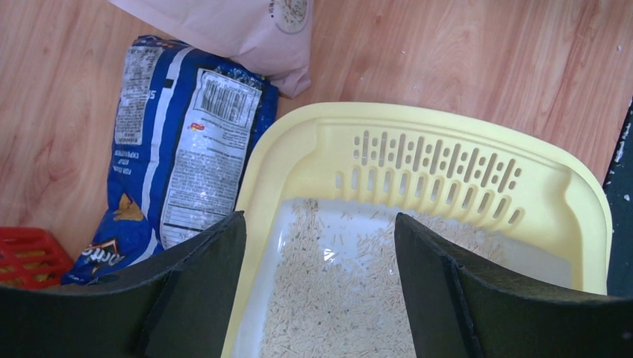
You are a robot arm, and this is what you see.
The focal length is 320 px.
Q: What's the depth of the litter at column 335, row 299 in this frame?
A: I'd estimate 12.8 inches.
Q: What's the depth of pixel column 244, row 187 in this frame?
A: I'd estimate 9.9 inches.
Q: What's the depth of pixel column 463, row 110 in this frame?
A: I'd estimate 12.8 inches.
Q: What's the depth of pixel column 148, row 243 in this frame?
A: I'd estimate 11.8 inches.
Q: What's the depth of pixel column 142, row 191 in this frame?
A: I'd estimate 11.4 inches.
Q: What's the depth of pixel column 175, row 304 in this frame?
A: I'd estimate 3.1 inches.
